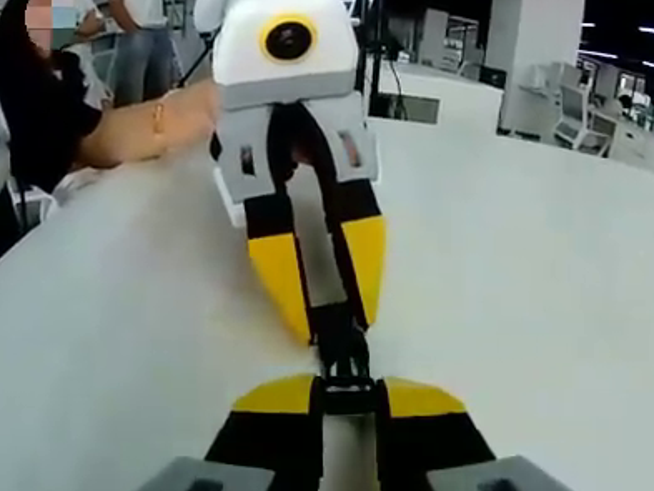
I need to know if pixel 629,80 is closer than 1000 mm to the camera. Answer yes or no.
no
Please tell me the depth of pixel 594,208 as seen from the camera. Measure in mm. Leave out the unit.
320
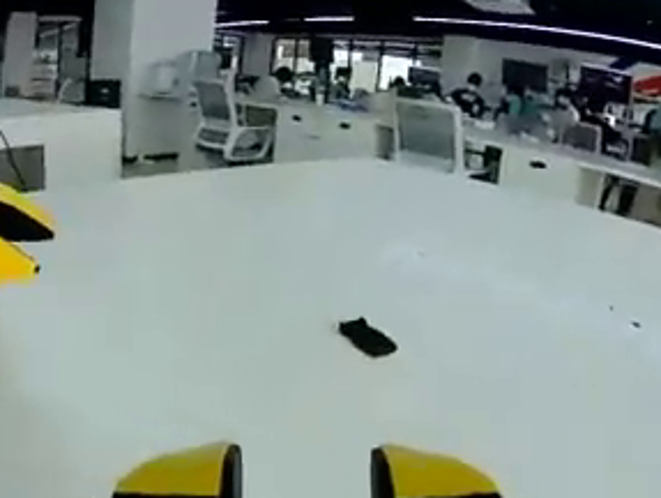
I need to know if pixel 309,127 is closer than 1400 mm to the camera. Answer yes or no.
no
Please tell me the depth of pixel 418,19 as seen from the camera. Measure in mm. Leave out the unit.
4757
